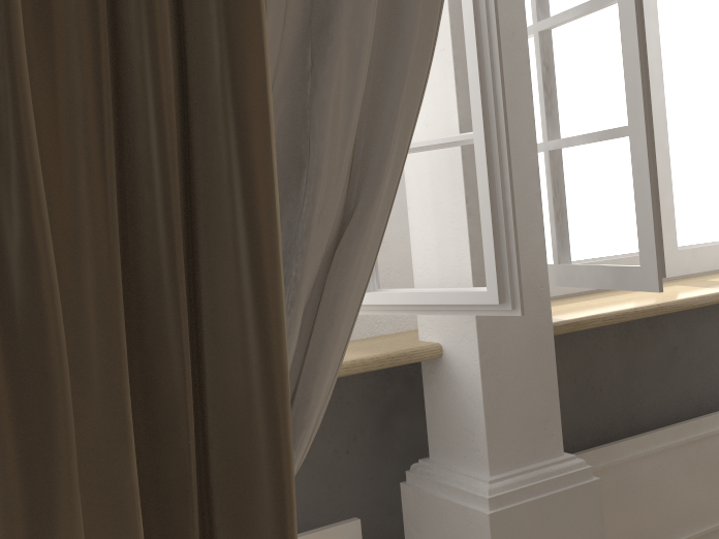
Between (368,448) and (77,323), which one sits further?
(368,448)

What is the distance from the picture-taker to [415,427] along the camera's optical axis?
2.17 meters

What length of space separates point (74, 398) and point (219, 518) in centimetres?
22

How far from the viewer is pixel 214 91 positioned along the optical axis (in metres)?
1.04

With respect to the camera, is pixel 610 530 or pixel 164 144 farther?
pixel 610 530

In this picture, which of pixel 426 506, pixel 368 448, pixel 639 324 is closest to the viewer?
pixel 426 506

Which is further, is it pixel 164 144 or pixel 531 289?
pixel 531 289

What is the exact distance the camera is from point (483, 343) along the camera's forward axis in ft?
5.93

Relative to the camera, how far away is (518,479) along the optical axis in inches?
71.6

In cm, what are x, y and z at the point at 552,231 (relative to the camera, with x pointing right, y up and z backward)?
(44, 9, -209)

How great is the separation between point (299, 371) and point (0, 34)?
57 centimetres

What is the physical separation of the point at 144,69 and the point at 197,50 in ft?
0.23

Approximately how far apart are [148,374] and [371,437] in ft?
3.63

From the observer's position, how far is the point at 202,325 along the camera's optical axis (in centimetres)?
107

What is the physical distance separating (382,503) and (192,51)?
1.35 meters

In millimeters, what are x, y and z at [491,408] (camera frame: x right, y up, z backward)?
(260, -274, -1818)

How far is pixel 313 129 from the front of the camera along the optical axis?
120 cm

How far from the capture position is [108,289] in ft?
3.36

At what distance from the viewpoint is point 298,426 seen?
118cm

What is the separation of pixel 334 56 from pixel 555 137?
3.30 ft

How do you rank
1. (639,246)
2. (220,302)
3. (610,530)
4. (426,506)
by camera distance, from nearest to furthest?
(220,302) < (639,246) < (426,506) < (610,530)

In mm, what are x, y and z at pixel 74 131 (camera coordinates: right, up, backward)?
(-308, 149, -989)

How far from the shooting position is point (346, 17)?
1213 mm
